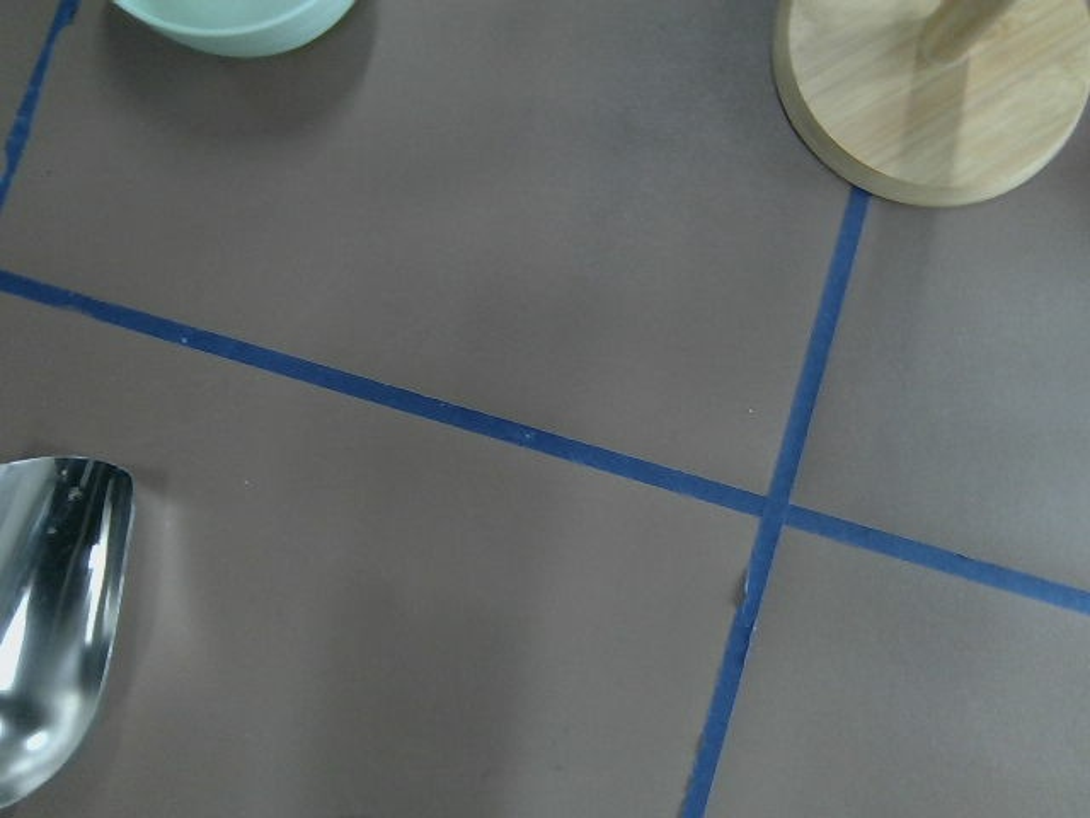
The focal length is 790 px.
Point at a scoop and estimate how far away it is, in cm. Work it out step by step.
Location: (65, 506)
Edges: (66, 457), (66, 760)
Apparent size = 760 - 457 = 303 px
True size ~ 13.3 cm
Distance from the camera = focal length * true size / apparent size = 790 * 13.3 / 303 = 34.7 cm
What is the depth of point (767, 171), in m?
0.379
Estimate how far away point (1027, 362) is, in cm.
36.9
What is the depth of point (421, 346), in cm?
37.3
